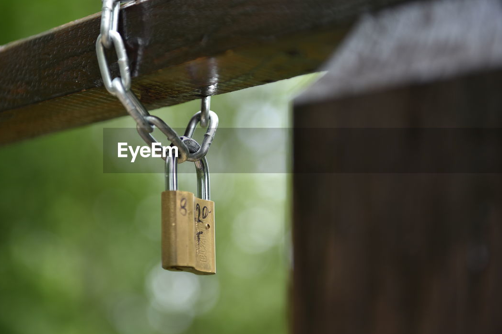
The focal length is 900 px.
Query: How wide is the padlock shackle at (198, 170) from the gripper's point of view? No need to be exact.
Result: ~31 millimetres.
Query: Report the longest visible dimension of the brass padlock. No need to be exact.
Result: ~77 millimetres.
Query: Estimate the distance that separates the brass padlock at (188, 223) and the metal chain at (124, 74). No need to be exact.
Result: ~107 millimetres.
